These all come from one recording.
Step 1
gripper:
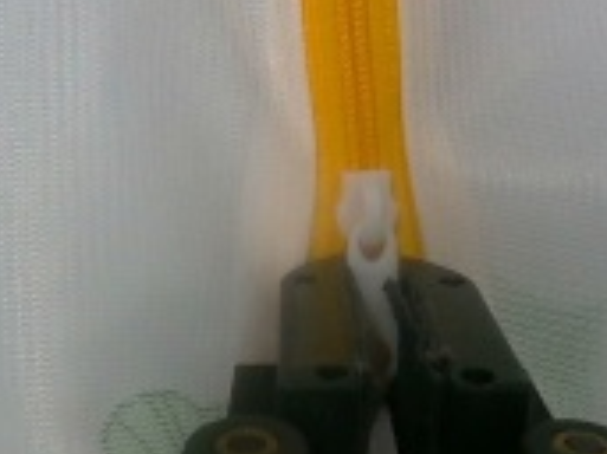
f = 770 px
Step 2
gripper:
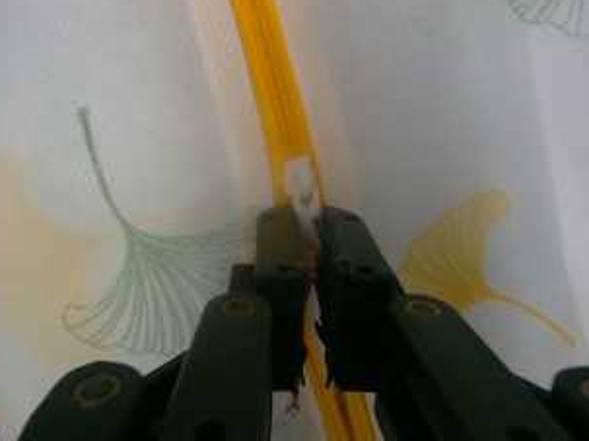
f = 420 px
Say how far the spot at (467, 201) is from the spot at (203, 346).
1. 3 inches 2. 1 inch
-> 1.
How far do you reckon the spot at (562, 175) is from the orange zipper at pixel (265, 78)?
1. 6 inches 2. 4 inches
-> 2.
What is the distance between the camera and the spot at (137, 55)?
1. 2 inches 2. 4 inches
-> 2.
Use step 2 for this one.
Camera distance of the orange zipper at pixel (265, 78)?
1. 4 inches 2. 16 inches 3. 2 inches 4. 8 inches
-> 1.
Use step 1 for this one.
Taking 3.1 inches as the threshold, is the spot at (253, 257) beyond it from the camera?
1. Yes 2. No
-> 1.
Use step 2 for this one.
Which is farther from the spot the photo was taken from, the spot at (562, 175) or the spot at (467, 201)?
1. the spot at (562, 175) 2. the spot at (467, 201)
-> 1.
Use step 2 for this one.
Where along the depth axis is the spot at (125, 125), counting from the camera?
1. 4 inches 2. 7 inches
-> 1.
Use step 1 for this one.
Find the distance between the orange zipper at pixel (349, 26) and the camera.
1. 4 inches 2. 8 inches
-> 1.
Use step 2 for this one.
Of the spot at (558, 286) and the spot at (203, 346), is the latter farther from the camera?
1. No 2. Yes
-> 1.
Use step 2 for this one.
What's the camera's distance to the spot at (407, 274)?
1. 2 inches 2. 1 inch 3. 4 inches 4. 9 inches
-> 3.
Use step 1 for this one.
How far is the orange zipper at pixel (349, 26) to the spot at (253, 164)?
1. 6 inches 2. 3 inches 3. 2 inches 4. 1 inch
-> 4.
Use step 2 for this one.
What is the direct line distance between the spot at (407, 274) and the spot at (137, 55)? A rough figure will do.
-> 3 inches.
